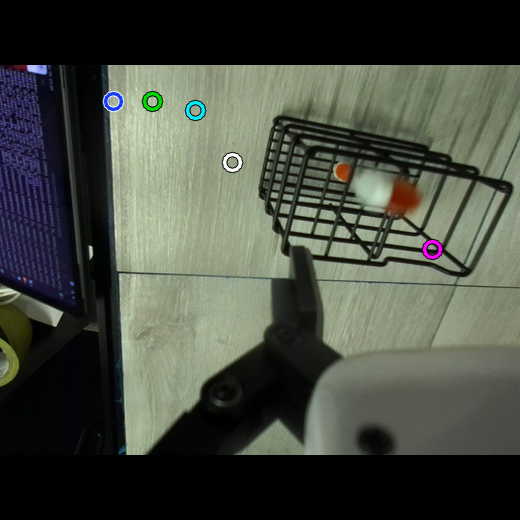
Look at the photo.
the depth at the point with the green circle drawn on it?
255 mm from the camera.
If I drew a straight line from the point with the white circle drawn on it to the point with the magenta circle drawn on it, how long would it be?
I'd say 193 mm.
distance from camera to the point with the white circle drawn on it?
About 282 mm.
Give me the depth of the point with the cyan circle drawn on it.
Estimated at 262 mm.
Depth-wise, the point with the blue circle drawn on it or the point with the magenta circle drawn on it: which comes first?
The point with the blue circle drawn on it is closest.
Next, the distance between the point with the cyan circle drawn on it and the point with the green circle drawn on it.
27 mm
